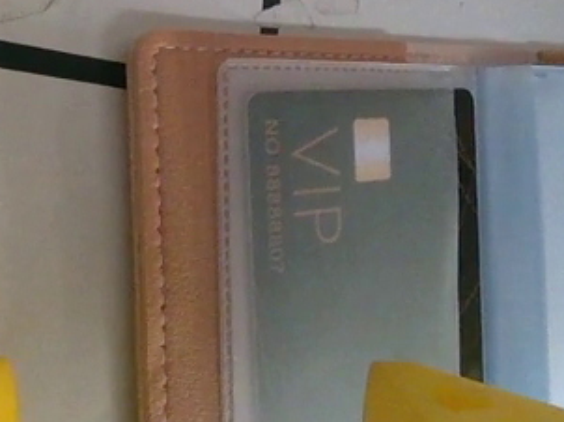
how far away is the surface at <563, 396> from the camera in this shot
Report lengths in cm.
17.0 cm
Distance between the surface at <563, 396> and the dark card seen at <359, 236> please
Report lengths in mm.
69 mm
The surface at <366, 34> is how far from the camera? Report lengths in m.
0.142 m
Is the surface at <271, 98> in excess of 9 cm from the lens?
Yep
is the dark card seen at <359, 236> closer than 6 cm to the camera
Nope
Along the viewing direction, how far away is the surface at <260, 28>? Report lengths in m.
0.126 m
